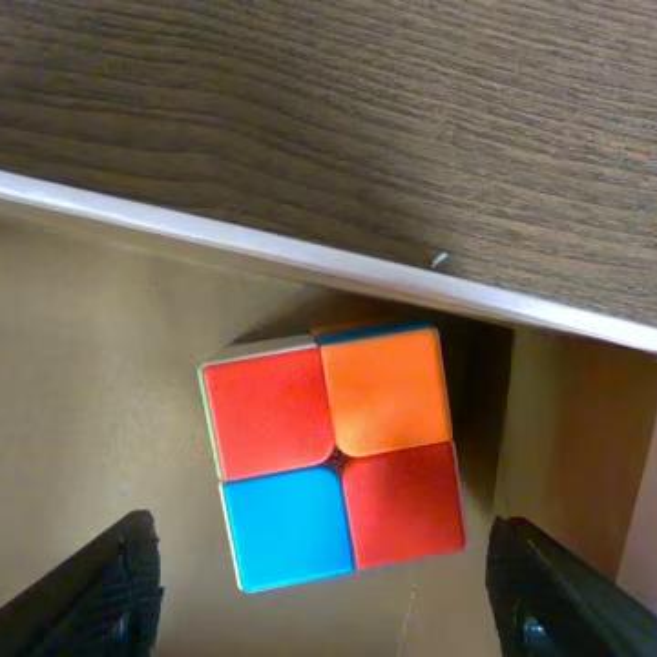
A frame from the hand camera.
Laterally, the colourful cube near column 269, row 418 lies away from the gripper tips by 1.3 cm left.
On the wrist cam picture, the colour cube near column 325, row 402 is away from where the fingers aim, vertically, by 0.6 cm up.
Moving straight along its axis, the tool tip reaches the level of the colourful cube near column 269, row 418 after 3.2 cm.
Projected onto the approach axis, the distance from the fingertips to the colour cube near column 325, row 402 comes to 3.3 cm.
